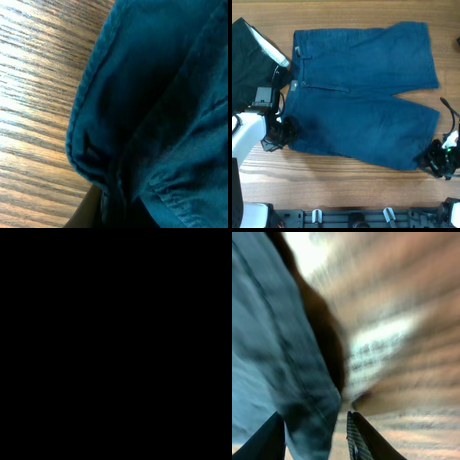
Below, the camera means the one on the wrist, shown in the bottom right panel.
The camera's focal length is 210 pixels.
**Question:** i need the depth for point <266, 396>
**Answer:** 111 mm

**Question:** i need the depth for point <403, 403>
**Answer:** 82 mm

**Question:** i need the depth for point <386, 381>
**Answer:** 76 mm

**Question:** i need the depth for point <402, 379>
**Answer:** 72 mm

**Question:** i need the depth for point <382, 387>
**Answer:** 79 mm

